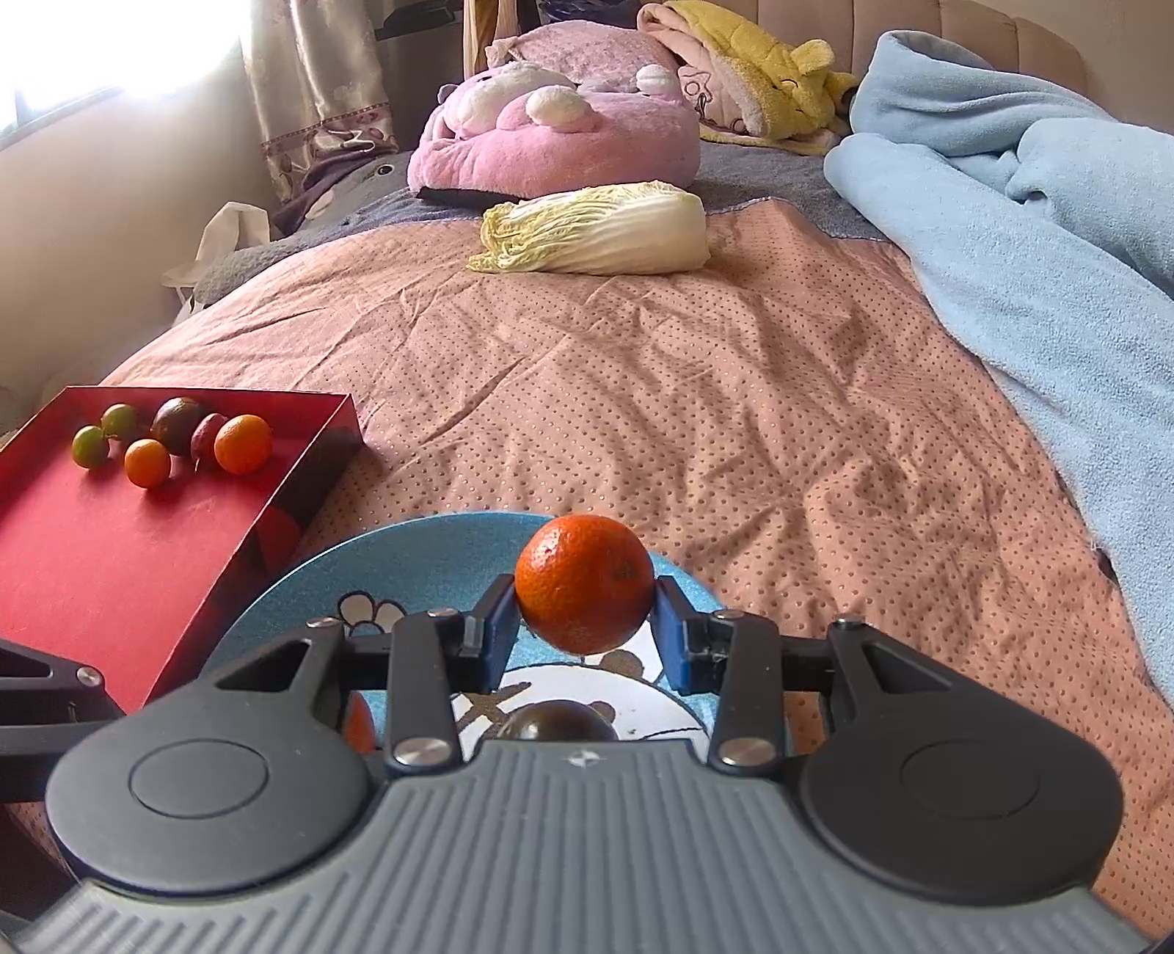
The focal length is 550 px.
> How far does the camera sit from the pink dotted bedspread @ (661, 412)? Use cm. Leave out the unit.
29.1
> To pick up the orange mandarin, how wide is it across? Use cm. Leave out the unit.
3.5
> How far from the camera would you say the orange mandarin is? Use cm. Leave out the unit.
12.7
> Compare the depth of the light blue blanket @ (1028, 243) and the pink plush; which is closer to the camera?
light blue blanket
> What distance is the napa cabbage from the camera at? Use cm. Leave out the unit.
40.9
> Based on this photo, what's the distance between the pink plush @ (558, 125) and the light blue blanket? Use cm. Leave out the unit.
43.6
